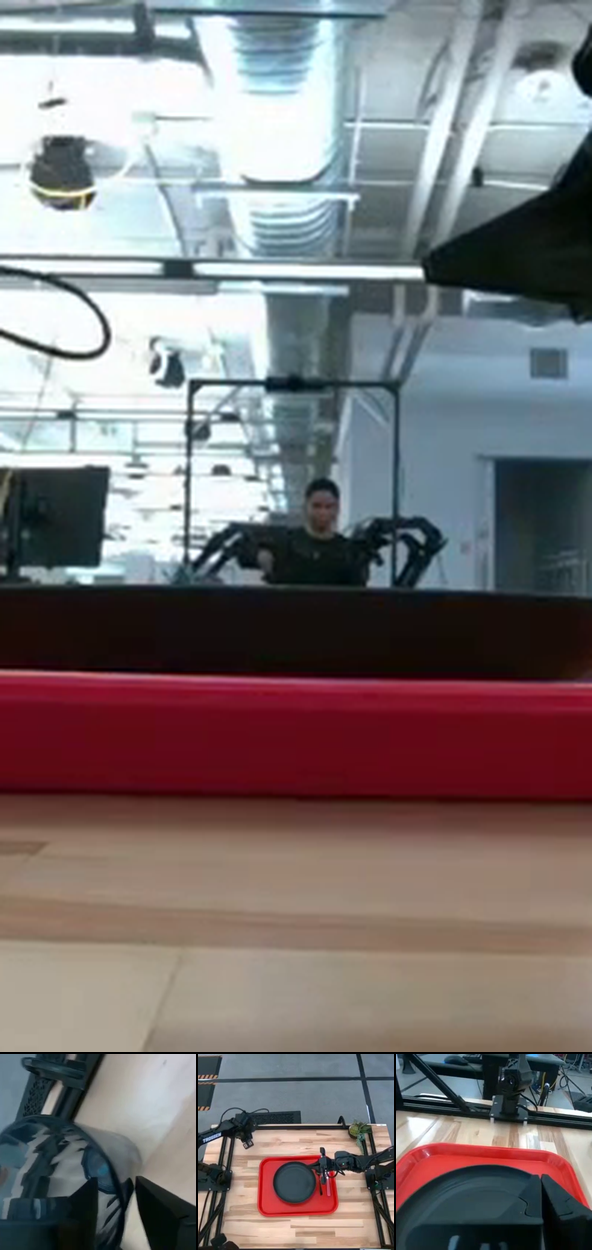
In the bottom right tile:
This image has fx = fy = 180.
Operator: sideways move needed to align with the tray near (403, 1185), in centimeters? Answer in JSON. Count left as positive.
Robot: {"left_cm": 22.1}
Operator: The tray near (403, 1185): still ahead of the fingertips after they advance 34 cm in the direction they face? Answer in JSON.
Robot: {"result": false}
